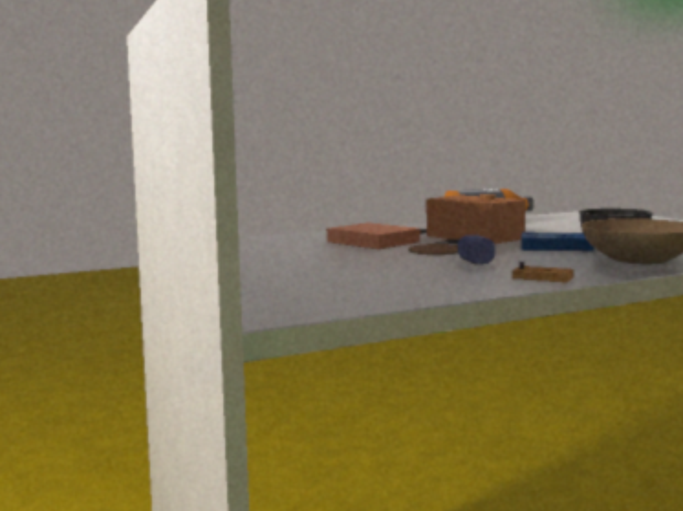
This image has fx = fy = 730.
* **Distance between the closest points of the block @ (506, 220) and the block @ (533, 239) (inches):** 1.3 inches
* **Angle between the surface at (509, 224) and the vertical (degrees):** 0 degrees
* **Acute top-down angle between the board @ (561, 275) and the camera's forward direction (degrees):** 60 degrees
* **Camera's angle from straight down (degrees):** 81 degrees
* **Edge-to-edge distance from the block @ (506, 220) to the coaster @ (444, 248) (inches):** 2.1 inches
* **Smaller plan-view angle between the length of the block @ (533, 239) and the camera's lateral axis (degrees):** 16 degrees
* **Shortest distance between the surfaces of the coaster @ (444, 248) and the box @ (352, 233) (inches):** 1.3 inches
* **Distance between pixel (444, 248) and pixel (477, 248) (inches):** 5.3 inches
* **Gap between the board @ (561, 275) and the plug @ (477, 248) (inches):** 3.1 inches
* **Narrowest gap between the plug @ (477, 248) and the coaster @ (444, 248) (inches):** 1.4 inches
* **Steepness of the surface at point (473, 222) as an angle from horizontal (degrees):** 90 degrees
